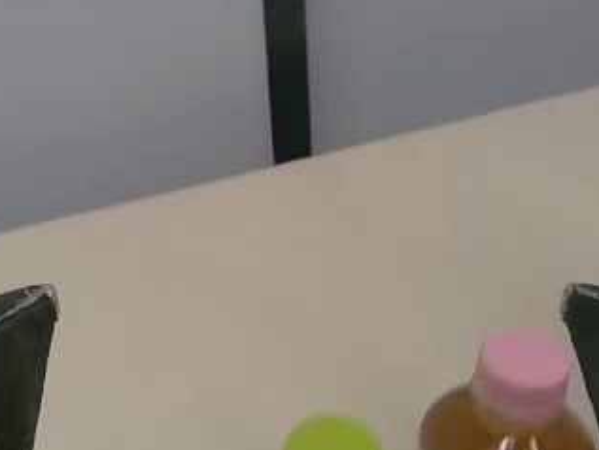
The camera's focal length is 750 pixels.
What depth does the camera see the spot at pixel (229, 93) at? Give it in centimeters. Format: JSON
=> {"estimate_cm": 76.7}
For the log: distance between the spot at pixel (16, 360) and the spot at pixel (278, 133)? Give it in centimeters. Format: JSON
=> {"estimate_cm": 72.4}
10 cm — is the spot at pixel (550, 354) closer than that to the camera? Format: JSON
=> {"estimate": false}
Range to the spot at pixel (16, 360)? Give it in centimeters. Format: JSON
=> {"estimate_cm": 8.2}
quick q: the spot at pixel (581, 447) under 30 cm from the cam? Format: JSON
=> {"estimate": true}
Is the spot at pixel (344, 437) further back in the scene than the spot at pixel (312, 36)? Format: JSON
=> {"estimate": false}
